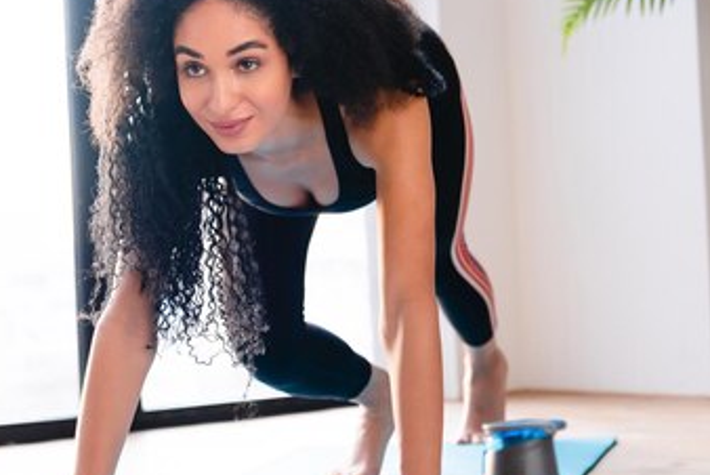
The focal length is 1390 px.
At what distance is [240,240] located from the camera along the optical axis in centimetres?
197

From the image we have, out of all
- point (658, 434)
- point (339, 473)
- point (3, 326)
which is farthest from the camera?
point (3, 326)

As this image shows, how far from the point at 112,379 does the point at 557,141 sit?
8.20 feet

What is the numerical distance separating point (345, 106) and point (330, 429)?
1862 mm

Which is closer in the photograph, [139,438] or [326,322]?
[139,438]

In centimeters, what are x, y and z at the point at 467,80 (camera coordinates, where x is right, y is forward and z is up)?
(32, 406, 45)

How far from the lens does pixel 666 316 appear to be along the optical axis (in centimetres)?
381

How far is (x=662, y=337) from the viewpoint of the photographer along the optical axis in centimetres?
382

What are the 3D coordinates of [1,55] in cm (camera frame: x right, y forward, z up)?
(-93, 361, 48)

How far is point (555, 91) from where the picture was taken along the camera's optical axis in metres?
4.03

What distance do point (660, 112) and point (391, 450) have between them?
56.5 inches

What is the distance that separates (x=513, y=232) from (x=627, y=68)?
596mm

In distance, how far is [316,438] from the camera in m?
3.29

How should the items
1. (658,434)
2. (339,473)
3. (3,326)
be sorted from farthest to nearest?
(3,326) > (658,434) > (339,473)

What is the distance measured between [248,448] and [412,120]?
5.24ft

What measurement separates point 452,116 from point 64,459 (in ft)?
4.54

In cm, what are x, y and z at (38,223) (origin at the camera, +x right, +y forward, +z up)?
(-84, 365, 4)

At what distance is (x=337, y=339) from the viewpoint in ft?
7.45

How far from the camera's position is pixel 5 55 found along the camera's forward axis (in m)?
3.62

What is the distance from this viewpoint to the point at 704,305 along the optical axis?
12.2 ft

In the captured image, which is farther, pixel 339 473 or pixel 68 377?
pixel 68 377

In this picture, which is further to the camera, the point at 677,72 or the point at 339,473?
the point at 677,72

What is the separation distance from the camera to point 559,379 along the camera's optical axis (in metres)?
4.06
